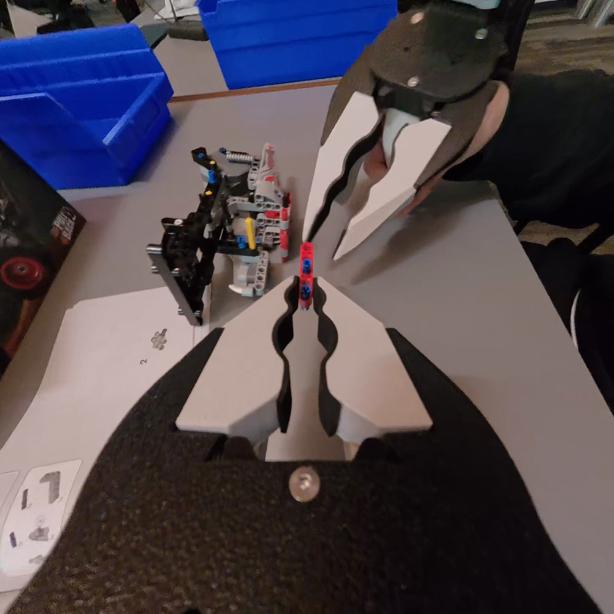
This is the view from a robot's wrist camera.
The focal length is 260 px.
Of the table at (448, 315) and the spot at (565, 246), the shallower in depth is the table at (448, 315).
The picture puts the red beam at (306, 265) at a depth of 14.2 cm.
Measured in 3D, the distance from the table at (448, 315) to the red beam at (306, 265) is 12.7 cm.
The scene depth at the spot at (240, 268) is 21.4 cm.
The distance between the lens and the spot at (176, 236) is 17.9 cm.
